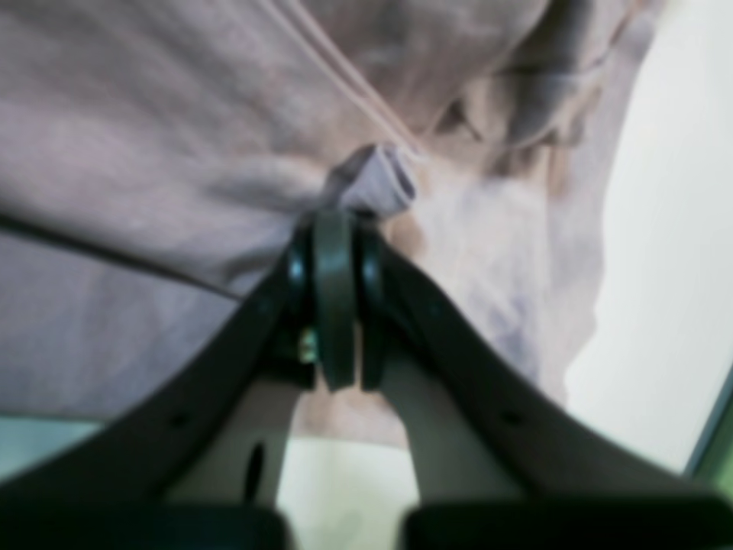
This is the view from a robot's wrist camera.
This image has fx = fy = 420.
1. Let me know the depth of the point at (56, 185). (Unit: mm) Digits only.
90
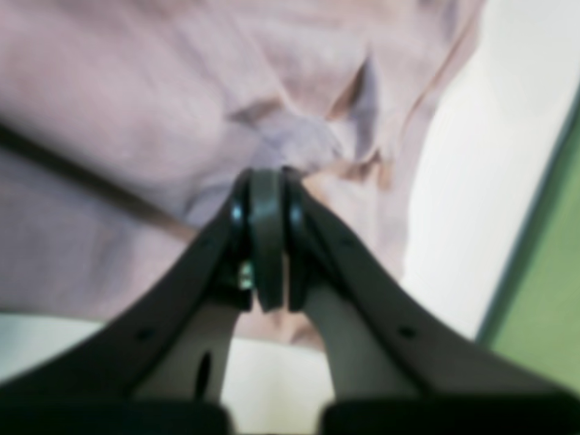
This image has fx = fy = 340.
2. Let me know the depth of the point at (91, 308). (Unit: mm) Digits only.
138
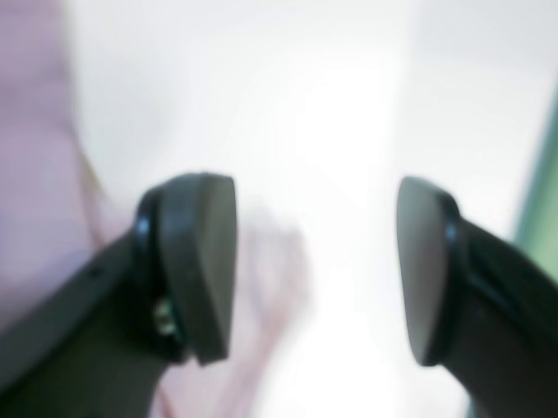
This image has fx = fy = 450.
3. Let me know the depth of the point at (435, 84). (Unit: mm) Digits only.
239
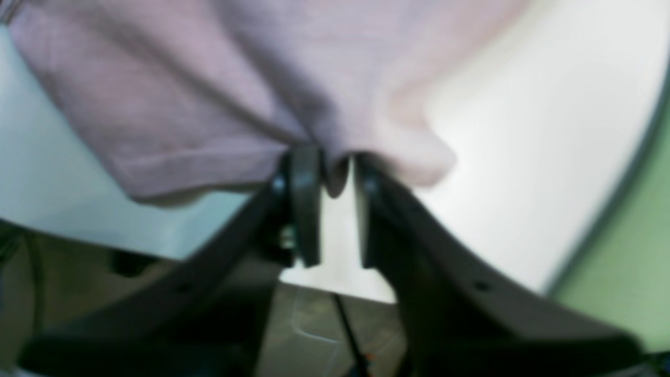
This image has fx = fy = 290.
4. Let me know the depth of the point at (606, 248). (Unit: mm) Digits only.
188
